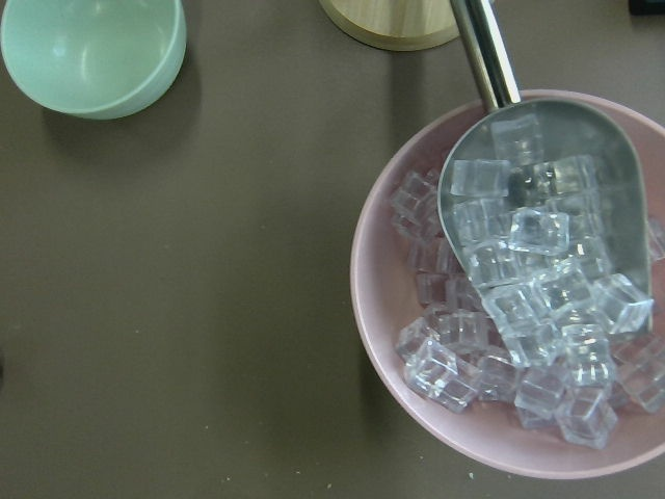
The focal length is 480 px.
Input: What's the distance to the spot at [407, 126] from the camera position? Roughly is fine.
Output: 36 cm.
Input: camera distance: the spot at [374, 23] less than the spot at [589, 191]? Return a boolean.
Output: False
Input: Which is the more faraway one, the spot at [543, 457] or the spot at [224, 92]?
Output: The spot at [224, 92].
